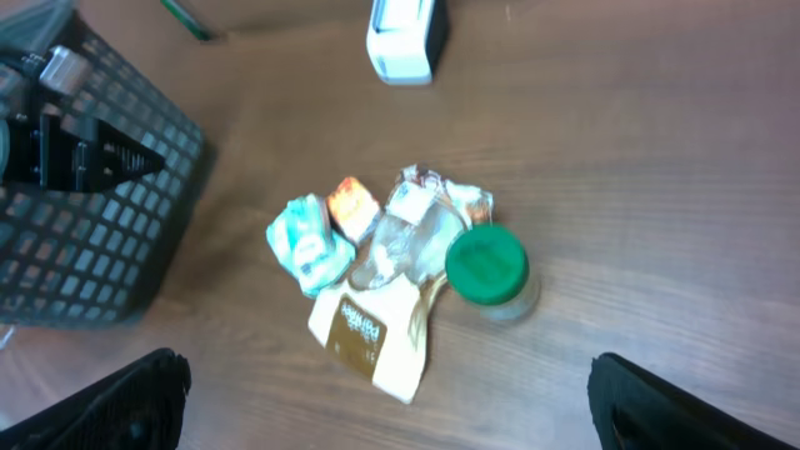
Query: The gripper must shift which way to line up with the small container seen at (x=488, y=266), left or right? Answer in a sentence.
Result: I'd say right.
Query: What's the remaining forward stroke to the small container seen at (x=488, y=266)? Tell me briefly.
Result: 8.2 inches forward.
